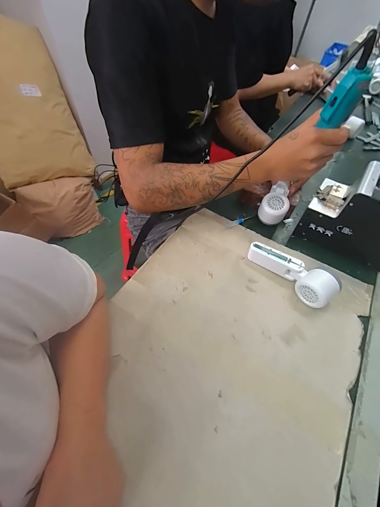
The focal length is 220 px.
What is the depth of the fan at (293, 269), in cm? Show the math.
Opposite edges: (247, 254), (338, 292)
Real size ~ 18.9 cm
Apparent size = sqrt((338 - 247)**2 + (292 - 254)**2) = 99 px
Depth = focal length * real size / apparent size = 220 * 18.9 / 99 = 42.0 cm
